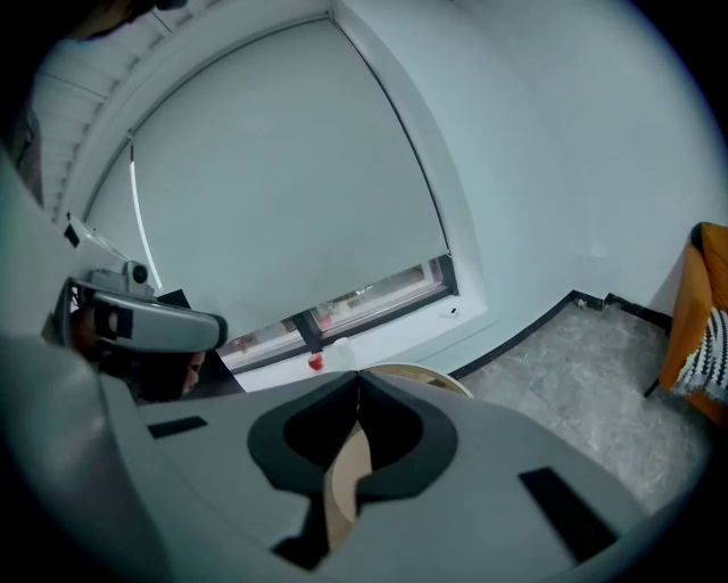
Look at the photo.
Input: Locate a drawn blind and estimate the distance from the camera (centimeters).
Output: (273, 193), 69.5 centimeters
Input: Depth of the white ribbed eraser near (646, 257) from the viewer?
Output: This image doesn't seem to have a white ribbed eraser in it.
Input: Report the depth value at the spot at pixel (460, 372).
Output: approx. 83.9 centimeters
